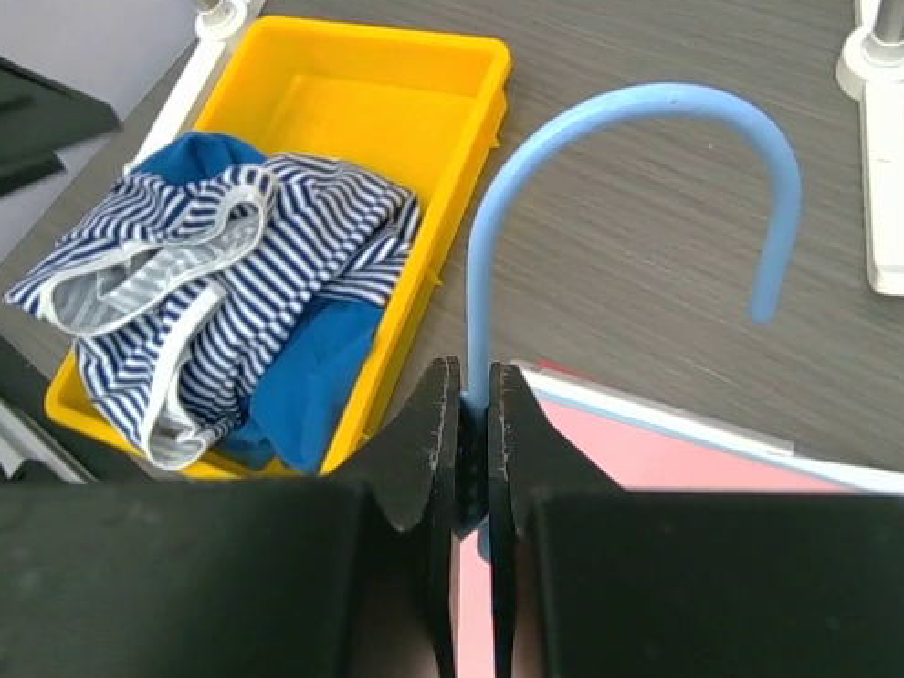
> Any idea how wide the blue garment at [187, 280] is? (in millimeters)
213 mm
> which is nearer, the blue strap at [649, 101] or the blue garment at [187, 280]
The blue strap
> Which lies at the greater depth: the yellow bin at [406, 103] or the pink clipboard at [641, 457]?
The yellow bin
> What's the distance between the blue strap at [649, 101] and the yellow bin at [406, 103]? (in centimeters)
56.2 cm
